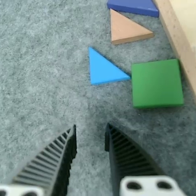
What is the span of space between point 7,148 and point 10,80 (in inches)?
2.38

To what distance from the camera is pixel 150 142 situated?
126 millimetres

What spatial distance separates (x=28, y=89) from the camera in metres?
0.162

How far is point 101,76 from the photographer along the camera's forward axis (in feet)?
0.468

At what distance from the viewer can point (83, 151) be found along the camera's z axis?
137 mm

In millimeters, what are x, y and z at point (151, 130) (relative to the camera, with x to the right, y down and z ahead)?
(37, 22, 127)

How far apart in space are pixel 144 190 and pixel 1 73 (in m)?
0.161

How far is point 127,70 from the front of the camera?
0.466 ft

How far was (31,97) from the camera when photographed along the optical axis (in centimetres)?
15.9

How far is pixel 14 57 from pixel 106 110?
10.3 cm

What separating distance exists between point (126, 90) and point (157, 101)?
24 mm

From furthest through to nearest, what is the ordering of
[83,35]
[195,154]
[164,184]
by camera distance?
1. [83,35]
2. [195,154]
3. [164,184]

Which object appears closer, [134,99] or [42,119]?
[134,99]

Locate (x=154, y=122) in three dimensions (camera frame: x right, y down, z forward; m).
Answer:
(0.039, 0.017, 0.128)

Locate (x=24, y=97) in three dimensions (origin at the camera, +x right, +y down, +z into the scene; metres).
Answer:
(-0.064, -0.001, 0.161)

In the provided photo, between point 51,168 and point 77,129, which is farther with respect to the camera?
point 77,129

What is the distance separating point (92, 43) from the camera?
154 mm

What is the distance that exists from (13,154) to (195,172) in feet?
0.443

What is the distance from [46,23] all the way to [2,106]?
0.281ft

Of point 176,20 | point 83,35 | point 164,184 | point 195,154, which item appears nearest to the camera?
point 164,184

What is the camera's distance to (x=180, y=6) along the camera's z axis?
0.140 metres

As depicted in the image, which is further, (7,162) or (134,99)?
(7,162)

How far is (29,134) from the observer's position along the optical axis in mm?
152
